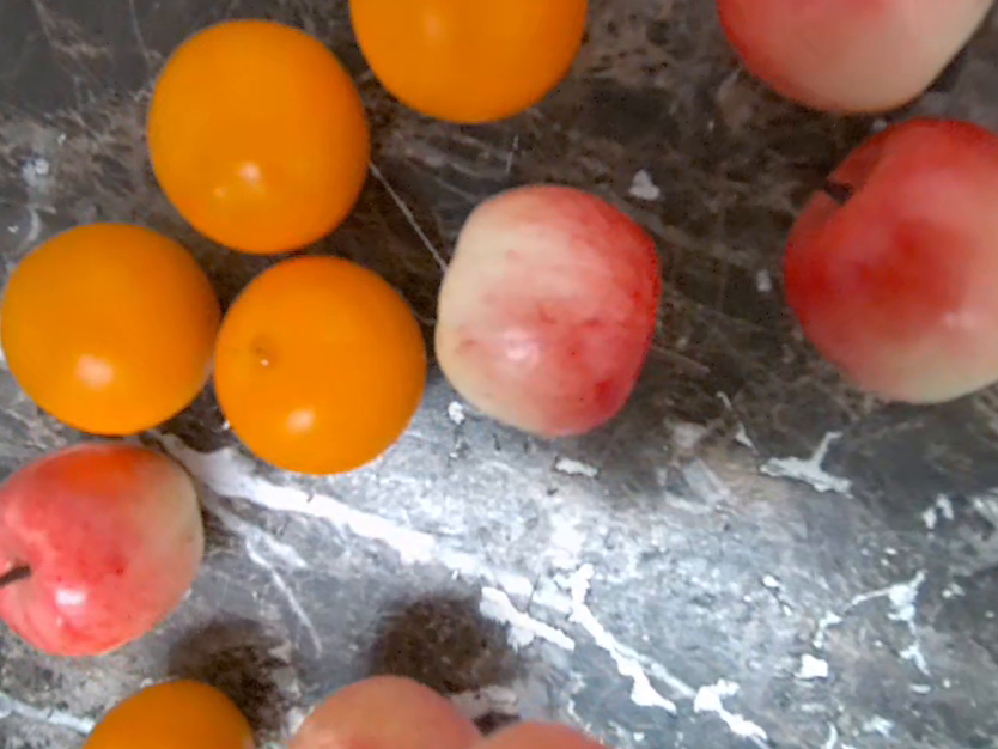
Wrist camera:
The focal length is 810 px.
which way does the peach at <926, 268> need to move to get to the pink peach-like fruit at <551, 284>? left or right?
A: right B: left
B
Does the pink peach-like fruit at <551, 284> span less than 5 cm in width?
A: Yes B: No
A
